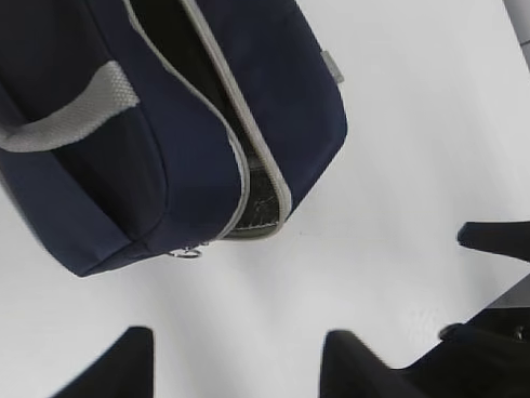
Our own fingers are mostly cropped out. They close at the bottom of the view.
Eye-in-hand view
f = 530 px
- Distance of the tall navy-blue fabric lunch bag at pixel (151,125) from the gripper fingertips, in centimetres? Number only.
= 14.3
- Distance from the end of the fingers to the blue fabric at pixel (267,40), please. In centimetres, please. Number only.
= 22.1
